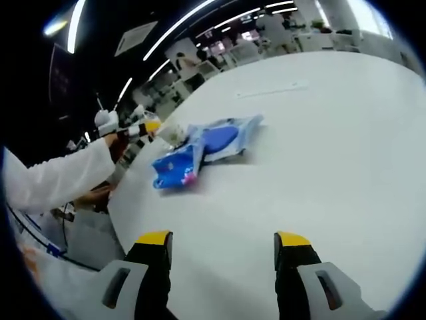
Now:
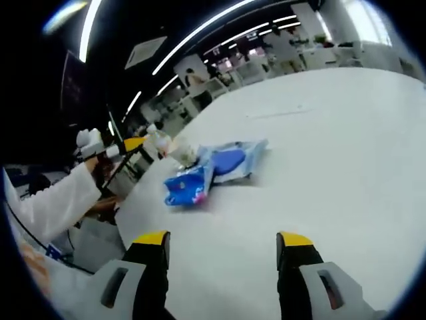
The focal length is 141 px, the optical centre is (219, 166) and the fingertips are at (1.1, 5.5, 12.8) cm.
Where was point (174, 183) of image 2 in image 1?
[162, 164]
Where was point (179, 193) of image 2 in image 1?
[167, 174]
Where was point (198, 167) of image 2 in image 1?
[187, 146]
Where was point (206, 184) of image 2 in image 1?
[195, 163]
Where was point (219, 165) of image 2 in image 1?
[210, 143]
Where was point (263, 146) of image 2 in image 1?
[257, 122]
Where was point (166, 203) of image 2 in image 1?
[155, 186]
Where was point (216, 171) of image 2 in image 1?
[207, 149]
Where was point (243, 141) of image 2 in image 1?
[236, 118]
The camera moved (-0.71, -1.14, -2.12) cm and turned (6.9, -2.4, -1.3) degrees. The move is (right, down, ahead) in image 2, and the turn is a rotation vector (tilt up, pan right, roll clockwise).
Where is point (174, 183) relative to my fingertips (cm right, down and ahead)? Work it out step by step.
In image 1: (162, 164)
Lens distortion: small
With the camera's turn undone = (162, 164) rotated by (-6.9, 2.4, 1.3) degrees = (168, 180)
Parallax in x = 168 - 174 = -6 px, too small to triangulate
Depth: about 32.5 cm
Right of the camera: about -11.0 cm
Down from the camera: about 4.0 cm
From the fingertips = (right, down, depth) - fingertips = (-11.0, 4.0, 32.5) - (1.1, 5.5, 12.8) = (-12.1, -1.5, 19.7) cm
Between the fingers? no
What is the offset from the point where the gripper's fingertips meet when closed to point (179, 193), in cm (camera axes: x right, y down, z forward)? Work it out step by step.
In image 1: (167, 174)
Lens distortion: small
With the camera's turn undone = (167, 174) rotated by (-6.9, 2.4, 1.3) degrees = (173, 190)
Parallax in x = 173 - 179 = -6 px, too small to triangulate
Depth: about 31.8 cm
Right of the camera: about -9.5 cm
Down from the camera: about 6.2 cm
From the fingertips = (right, down, depth) - fingertips = (-9.5, 6.2, 31.8) - (1.1, 5.5, 12.8) = (-10.6, 0.7, 19.0) cm
Between the fingers? no
